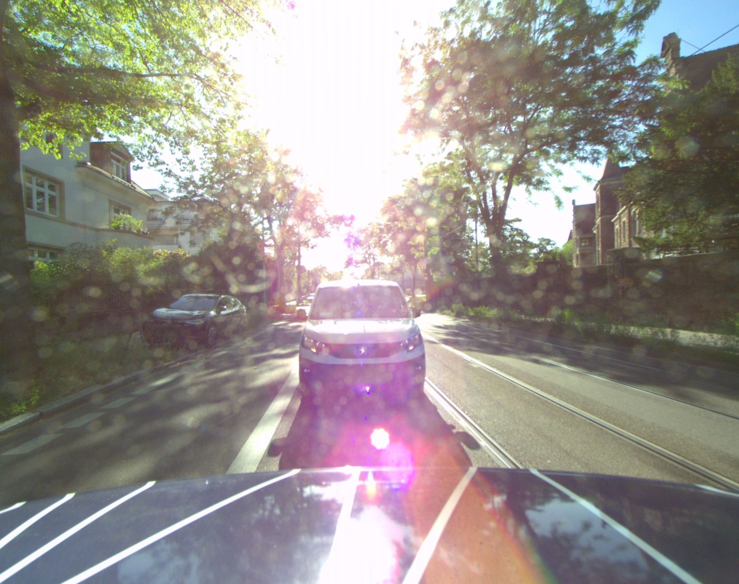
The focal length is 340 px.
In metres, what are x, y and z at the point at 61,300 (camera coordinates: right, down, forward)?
(-9.06, 0.26, 9.75)

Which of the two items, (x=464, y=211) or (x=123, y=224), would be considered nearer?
(x=123, y=224)

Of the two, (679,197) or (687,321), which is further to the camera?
(679,197)

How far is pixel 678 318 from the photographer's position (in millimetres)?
10992

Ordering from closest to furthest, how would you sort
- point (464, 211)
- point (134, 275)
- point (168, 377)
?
point (168, 377)
point (134, 275)
point (464, 211)

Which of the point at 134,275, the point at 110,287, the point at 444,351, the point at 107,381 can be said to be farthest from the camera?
the point at 134,275

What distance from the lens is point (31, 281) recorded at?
11.9 meters

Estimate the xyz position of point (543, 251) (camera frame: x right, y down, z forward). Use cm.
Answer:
(3855, -903, 7805)

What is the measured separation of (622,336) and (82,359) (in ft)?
40.6

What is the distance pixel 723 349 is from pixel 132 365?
39.1 feet

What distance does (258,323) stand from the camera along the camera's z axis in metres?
16.2

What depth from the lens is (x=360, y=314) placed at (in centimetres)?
658

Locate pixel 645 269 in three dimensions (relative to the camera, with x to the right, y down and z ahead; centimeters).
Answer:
(939, -77, 1211)

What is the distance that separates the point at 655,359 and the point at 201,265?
90.8 feet

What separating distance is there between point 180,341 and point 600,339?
11.5 m

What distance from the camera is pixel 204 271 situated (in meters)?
27.0

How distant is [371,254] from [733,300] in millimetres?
64613

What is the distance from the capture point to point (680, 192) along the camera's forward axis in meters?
13.9

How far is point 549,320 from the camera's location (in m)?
11.5

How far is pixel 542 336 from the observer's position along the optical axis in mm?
11734

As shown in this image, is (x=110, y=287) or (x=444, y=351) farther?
(x=110, y=287)

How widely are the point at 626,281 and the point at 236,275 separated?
24.7 metres

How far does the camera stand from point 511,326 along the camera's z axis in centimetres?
1414
